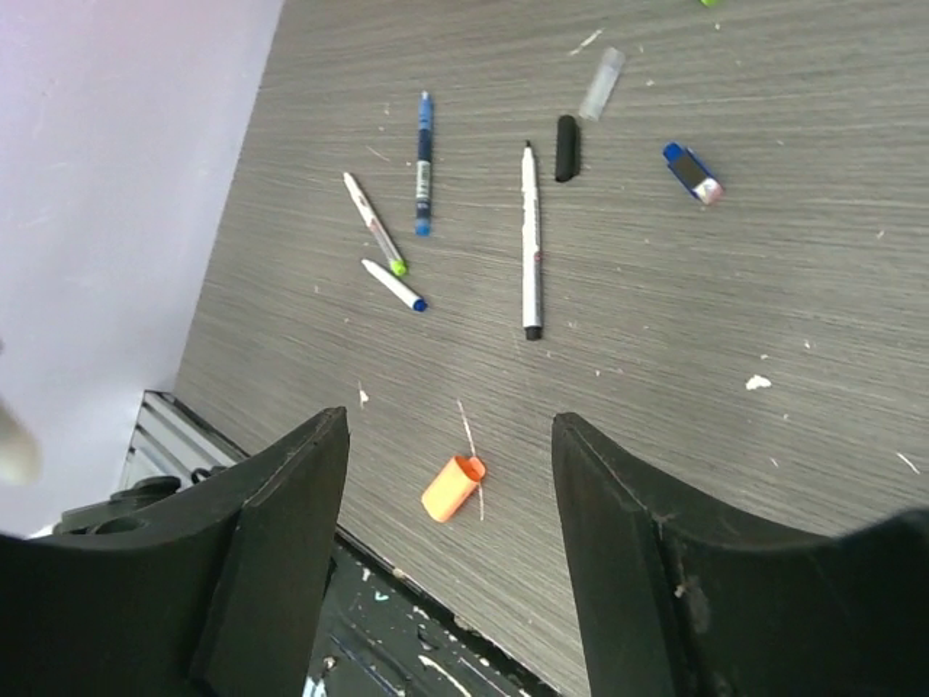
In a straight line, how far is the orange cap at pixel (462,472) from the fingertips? 20.9 centimetres.
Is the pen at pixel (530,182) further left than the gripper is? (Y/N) N.
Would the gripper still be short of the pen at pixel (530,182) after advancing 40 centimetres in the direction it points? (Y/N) N.
